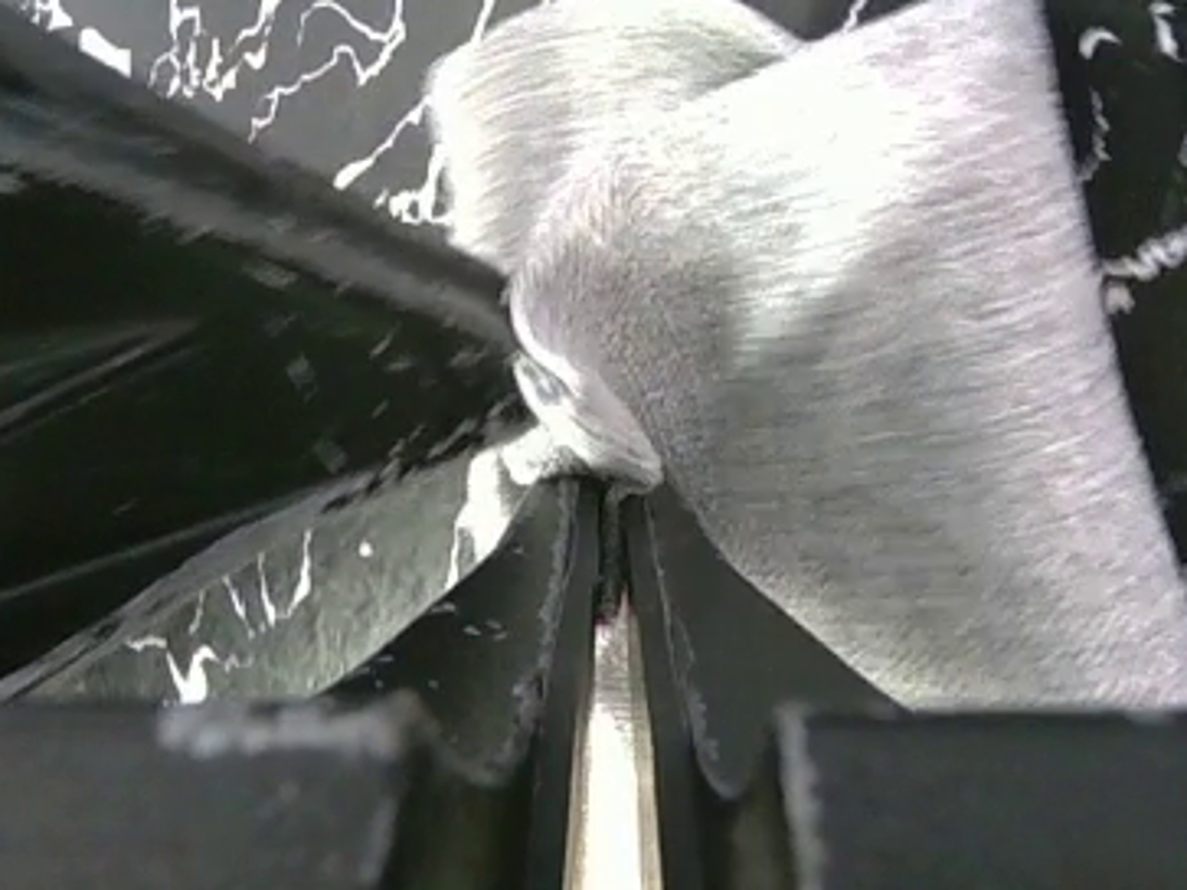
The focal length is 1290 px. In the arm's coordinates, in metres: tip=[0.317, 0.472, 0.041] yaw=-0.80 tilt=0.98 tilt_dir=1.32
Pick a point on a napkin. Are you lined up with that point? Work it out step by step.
Napkin: pixel (894, 302)
Going straight down, the gripper lands at: (612, 481)
Error right in the image ≈ 0.033 m
Error up in the image ≈ 0.022 m
Image right, in the arm's axes = (cos(yaw), sin(yaw)) = (cos(-0.80), sin(-0.80)) = (0.697, -0.717)
Image up, in the arm's axes = (-sin(yaw), cos(yaw)) = (0.717, 0.697)
Move = error right × image right + error up × image up = 0.033 × (0.697, -0.717) + 0.022 × (0.717, 0.697) = (0.039, -0.008) m
Target = tip + move = (0.317, 0.472) + (0.039, -0.008) = (0.356, 0.464) m
Distance to move = √(0.039² + (-0.008)²) = 0.040 m
Lined up (within 0.02 m)? 0.040 ≥ 0.02, so no
